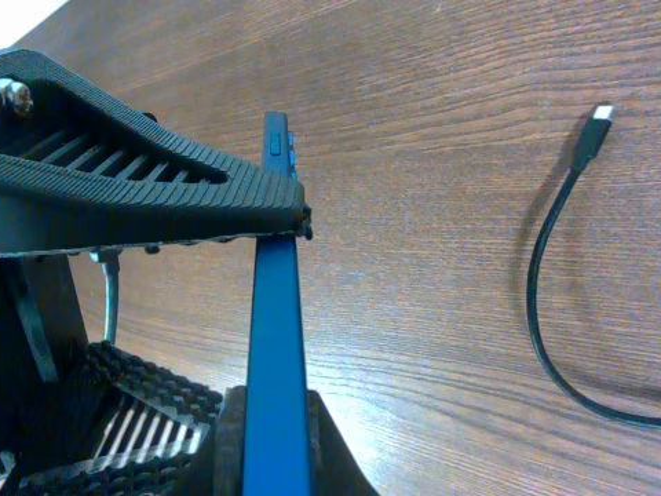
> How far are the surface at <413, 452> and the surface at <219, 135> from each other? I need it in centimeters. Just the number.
29.5
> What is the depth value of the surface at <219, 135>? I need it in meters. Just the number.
0.393
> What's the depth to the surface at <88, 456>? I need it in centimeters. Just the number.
11.8
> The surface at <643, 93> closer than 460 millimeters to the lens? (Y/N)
Y
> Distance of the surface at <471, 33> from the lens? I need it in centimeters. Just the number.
26.4
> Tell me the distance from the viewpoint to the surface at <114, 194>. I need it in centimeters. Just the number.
6.6
